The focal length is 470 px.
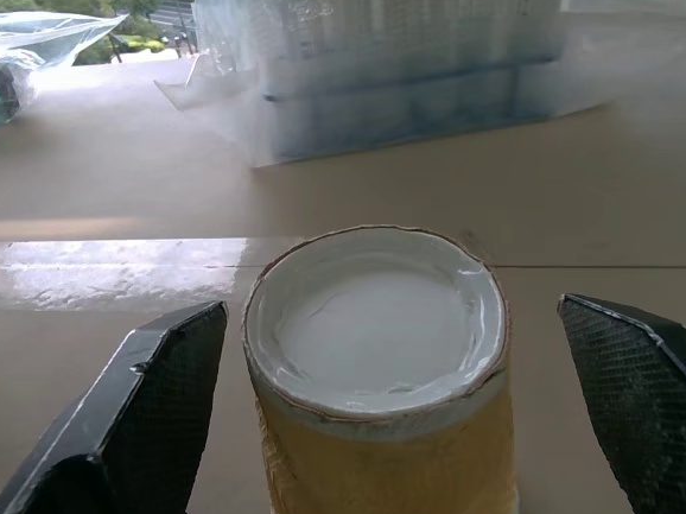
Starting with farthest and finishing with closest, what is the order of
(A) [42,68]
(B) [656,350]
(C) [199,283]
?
(A) [42,68]
(C) [199,283]
(B) [656,350]

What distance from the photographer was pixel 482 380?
0.234 ft

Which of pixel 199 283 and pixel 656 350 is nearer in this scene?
pixel 656 350

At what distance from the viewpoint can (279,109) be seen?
0.31 meters

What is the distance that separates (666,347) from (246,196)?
0.25 metres

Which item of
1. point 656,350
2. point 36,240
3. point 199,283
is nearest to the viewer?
point 656,350

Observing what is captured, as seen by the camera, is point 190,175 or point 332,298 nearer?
point 332,298

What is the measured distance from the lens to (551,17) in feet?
1.00

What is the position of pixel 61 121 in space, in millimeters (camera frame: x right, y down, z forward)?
(-268, -129, 449)

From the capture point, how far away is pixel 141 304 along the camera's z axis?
0.22 m

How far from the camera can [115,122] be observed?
1.384 ft

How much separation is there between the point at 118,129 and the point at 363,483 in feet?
1.36

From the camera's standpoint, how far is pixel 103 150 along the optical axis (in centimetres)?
38.0

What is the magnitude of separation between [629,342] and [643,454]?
1.7 centimetres

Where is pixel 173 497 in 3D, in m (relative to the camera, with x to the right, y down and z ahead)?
(-0.025, 0.036, 0.070)

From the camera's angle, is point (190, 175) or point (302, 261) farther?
point (190, 175)

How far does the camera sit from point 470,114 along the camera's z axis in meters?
0.34

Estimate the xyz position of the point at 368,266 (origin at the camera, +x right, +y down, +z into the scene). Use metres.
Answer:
(0.005, 0.002, 0.095)

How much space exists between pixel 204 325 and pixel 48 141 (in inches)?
16.38

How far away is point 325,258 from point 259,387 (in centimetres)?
3.0

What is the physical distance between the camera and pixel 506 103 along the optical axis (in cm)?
33.4

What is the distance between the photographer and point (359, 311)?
0.285ft
